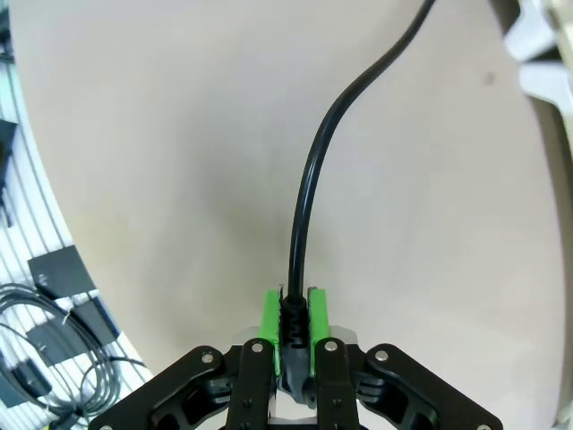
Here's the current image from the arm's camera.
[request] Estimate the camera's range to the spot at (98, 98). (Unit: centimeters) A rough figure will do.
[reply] 19
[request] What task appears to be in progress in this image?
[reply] Gripping or moving a cable
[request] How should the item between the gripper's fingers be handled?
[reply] Hold it firmly without sharply bending it.
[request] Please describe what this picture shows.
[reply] A black robotic gripper with green fingertips holds a thick black cable above a plain, pale surface, with coiled dark cables visible at the lower left.
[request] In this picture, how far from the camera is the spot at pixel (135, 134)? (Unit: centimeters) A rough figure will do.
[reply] 20
